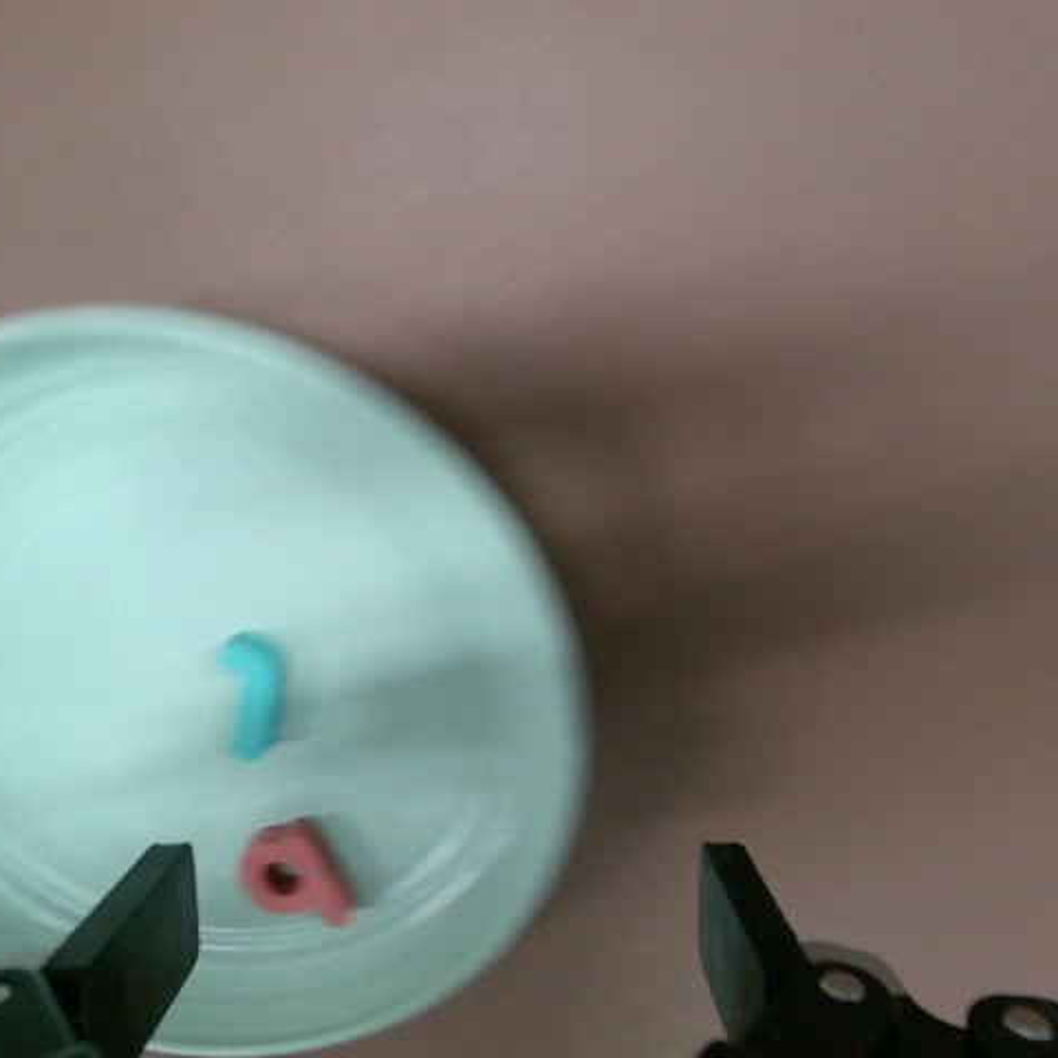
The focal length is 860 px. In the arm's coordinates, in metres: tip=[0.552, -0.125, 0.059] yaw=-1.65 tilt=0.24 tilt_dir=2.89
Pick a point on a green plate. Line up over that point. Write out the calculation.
Green plate: pixel (73, 497)
Where the gripper would land: (471, 718)
Error right in the image ≈ -0.095 m
Error up in the image ≈ 0.058 m
Image right, in the arm's axes = (cos(yaw), sin(yaw)) = (cos(-1.65), sin(-1.65)) = (-0.079, -0.997)
Image up, in the arm's axes = (-sin(yaw), cos(yaw)) = (0.997, -0.079)
Move = error right × image right + error up × image up = -0.095 × (-0.079, -0.997) + 0.058 × (0.997, -0.079) = (0.065, 0.090) m
Goal = tip + move = (0.552, -0.125) + (0.065, 0.090) = (0.617, -0.035) m
Length of the move = √(0.065² + 0.090²) = 0.111 m
Lined up before the move (within 0.02 m)? 0.111 ≥ 0.02, so no
